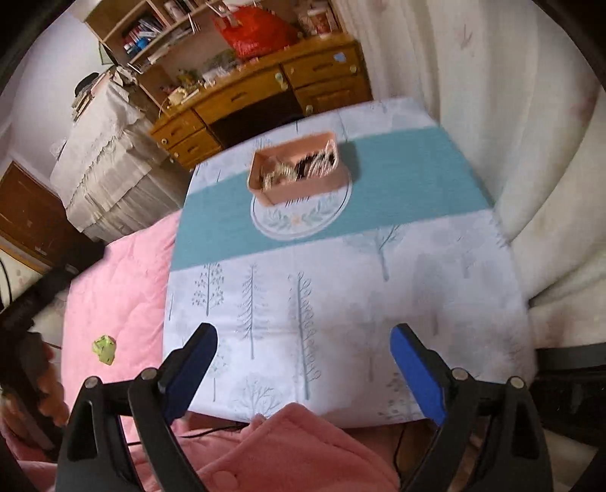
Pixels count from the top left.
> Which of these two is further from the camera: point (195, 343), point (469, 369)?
point (469, 369)
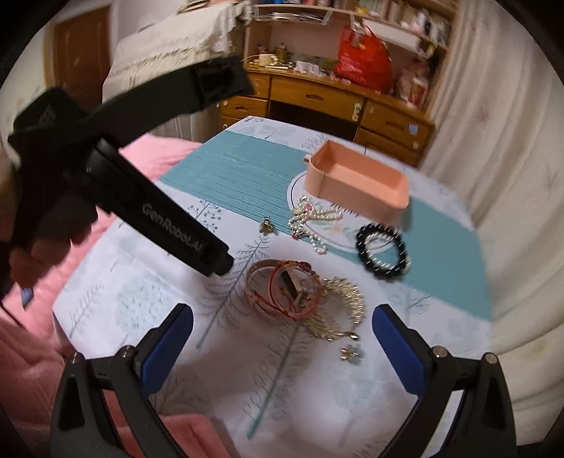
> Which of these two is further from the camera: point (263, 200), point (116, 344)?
point (263, 200)
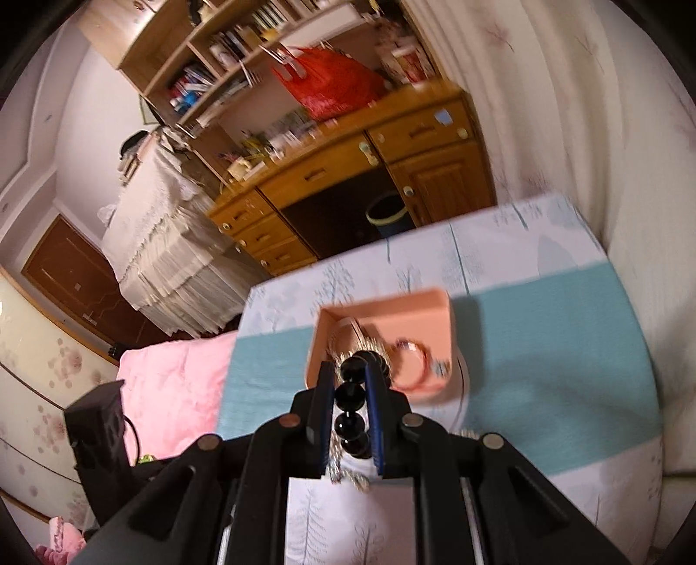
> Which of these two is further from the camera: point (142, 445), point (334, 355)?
point (142, 445)
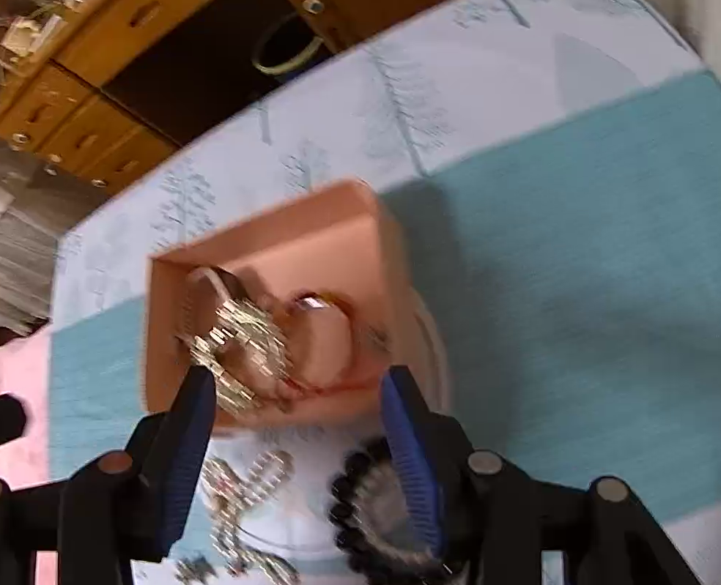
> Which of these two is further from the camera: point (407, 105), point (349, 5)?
point (349, 5)
